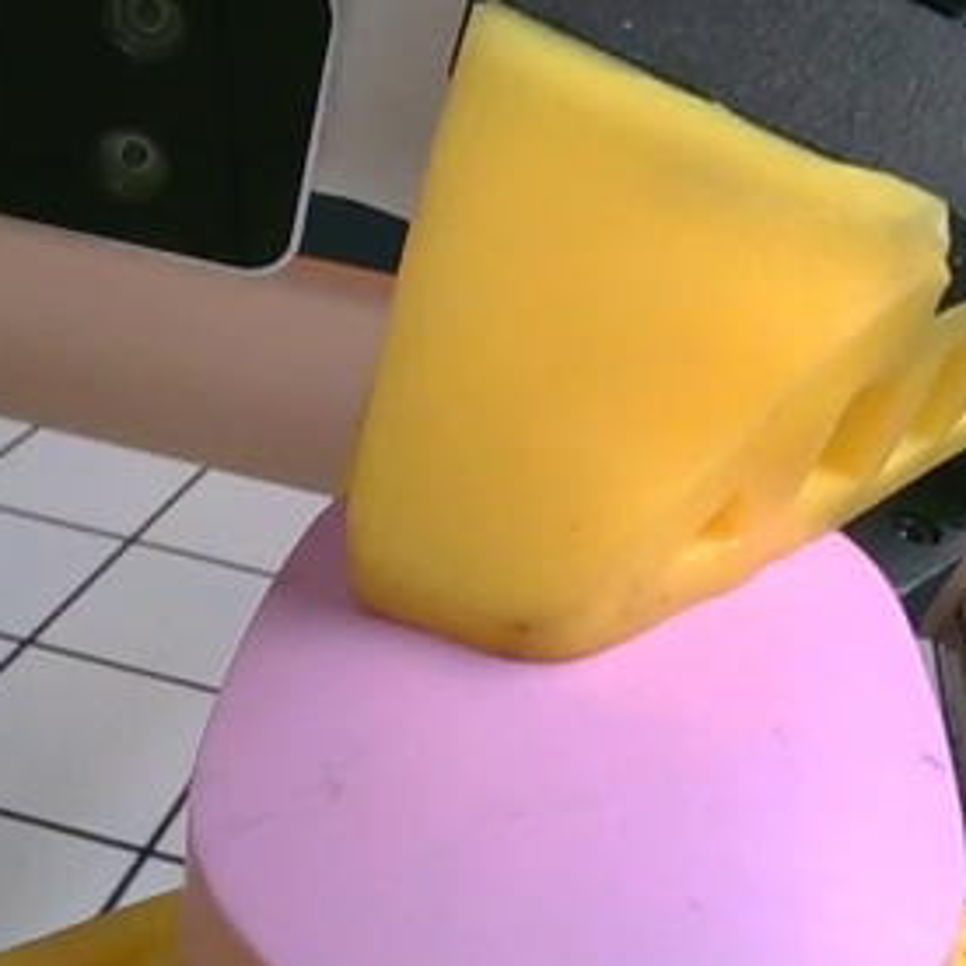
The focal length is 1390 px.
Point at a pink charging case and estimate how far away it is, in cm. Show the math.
Pixel: (568, 953)
Opposite edges: (188, 889), (956, 932)
Size in pixels = √((956 − 188)² + (932 − 889)²) = 769 px
True size ≈ 3.6 cm
Depth = focal length × true size ÷ size in pixels = 1390 × 3.6 ÷ 769 = 6.5 cm
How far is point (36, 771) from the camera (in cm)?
51.1
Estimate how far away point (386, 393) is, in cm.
8.1
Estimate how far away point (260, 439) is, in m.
0.81
